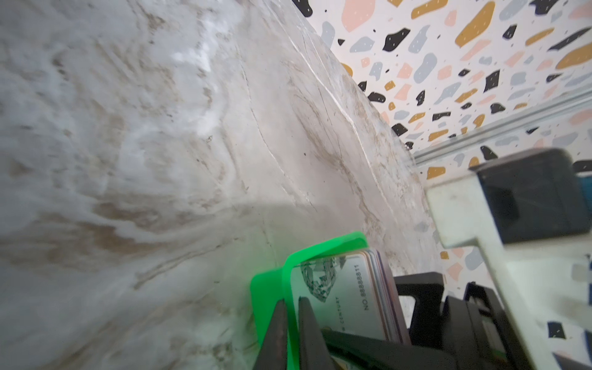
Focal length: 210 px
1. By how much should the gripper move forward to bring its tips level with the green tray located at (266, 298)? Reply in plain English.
13 mm in the pointing direction.
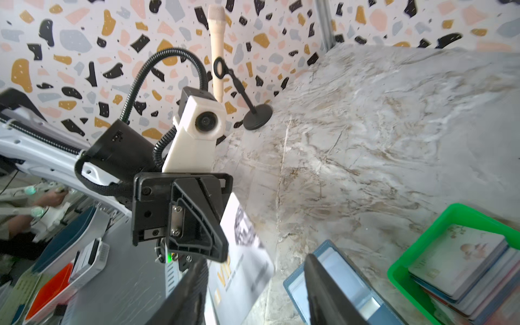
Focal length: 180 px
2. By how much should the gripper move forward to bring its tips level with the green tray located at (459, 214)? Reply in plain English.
119 mm in the pointing direction.
